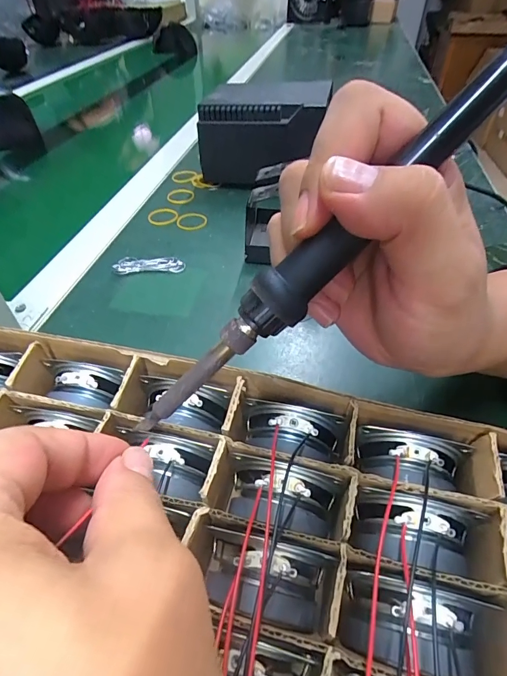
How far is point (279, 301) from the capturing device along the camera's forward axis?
0.132 m

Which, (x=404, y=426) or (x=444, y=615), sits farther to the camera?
(x=404, y=426)

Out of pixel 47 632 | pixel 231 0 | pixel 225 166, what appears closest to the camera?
pixel 47 632

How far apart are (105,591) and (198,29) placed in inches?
71.24

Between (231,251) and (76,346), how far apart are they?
0.193 m

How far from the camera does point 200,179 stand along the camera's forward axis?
0.460 metres

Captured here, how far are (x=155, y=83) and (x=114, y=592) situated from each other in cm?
152.7

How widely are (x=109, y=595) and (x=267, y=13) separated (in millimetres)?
1739

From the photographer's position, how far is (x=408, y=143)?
5.02 inches

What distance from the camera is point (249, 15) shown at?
55.94 inches

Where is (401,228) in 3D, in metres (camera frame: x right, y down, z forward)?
(0.043, -0.032, 0.112)

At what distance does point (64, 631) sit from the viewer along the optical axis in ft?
0.218

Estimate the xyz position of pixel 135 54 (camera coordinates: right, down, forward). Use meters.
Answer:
(-0.354, -0.852, 1.152)

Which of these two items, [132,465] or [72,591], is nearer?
[72,591]

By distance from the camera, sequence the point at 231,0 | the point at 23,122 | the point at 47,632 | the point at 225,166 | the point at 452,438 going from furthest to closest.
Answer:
the point at 231,0
the point at 23,122
the point at 225,166
the point at 452,438
the point at 47,632

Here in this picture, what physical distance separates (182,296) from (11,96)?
19.75 inches

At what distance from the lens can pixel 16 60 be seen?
0.840 m

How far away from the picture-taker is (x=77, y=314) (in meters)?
0.298

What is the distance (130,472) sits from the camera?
133 millimetres

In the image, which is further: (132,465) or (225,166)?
(225,166)

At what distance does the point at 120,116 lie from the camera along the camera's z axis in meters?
1.610

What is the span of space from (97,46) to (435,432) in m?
1.478

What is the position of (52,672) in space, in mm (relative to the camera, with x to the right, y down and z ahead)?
(-32, 53, 61)
